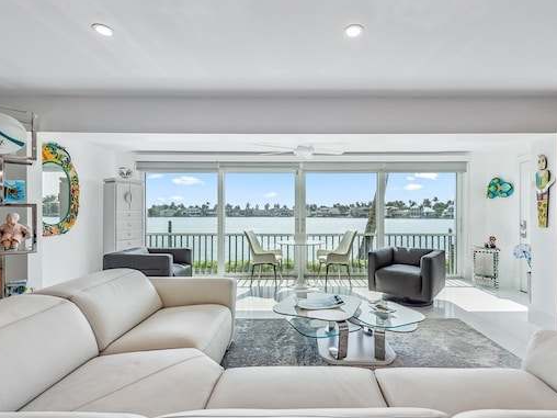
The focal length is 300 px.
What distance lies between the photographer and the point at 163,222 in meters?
5.78

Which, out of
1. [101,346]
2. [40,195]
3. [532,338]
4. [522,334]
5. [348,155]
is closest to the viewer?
[532,338]

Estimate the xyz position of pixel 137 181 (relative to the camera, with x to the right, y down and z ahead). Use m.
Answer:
(-2.33, -0.45, 5.15)

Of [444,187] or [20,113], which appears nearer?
[20,113]

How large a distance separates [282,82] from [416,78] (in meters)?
1.22

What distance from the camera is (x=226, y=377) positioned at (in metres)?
1.43

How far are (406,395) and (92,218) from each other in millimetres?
4950

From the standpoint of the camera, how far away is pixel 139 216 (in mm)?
5344

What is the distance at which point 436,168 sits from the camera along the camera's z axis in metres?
5.19

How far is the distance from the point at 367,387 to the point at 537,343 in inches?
35.1

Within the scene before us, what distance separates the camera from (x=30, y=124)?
3317mm

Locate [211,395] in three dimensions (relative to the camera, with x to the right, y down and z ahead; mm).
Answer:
(-288, 809, 1305)

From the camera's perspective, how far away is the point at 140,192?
17.4 ft

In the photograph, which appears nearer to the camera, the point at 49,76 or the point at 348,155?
the point at 49,76

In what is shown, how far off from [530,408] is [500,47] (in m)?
2.28

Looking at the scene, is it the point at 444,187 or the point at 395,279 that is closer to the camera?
the point at 395,279

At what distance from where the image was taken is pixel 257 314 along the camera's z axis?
3554 millimetres

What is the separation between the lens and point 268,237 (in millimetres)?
5749

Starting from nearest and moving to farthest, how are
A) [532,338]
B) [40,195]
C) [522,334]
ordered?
[532,338] → [522,334] → [40,195]

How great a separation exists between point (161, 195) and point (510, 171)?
6080 mm

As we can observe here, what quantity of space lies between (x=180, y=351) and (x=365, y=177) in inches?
180

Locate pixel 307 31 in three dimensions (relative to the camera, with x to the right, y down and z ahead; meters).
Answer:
(0.20, -1.17, 1.97)

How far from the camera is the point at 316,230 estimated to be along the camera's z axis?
568 centimetres
